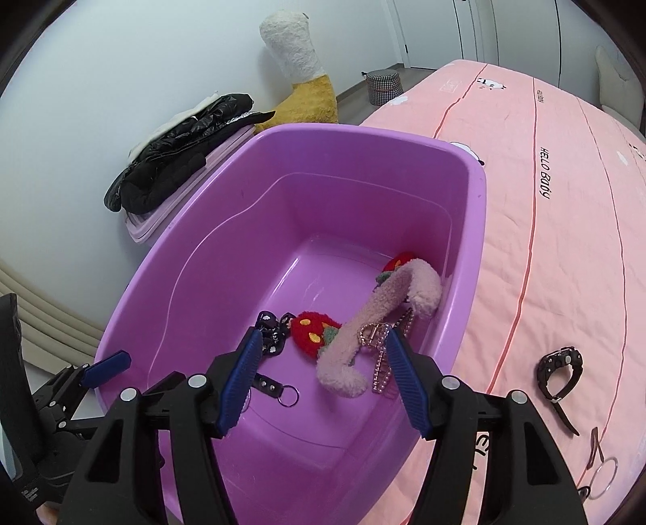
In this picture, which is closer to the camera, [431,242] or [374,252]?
[431,242]

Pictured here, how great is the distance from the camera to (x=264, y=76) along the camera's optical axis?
1185 millimetres

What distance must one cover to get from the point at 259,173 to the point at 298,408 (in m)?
0.29

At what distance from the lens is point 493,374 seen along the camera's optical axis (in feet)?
0.76

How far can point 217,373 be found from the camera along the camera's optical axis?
84mm

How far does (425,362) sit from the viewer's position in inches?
3.54

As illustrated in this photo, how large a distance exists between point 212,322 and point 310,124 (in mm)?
259

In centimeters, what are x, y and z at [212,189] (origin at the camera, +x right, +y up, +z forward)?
(-11.6, 9.0, 22.9)

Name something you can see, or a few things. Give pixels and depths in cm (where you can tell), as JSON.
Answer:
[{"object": "pink bedspread", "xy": [565, 250]}, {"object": "black watch", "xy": [559, 370]}, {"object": "pearl clip", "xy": [378, 345]}, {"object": "small clip", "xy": [596, 448]}, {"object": "headband", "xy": [372, 319], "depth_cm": 28.4}, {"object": "thin ring", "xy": [604, 473]}]

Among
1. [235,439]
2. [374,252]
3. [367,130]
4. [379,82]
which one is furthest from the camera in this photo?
[379,82]

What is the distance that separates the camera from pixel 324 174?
0.28 meters

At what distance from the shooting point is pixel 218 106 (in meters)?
0.80

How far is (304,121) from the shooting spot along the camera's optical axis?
116.1 centimetres

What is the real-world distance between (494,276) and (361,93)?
7.167 ft

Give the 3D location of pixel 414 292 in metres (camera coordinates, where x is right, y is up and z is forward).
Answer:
(0.062, -0.011, 0.163)

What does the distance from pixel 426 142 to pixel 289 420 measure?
1.107ft

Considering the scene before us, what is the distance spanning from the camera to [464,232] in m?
0.14

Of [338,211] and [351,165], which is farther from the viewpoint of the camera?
[338,211]
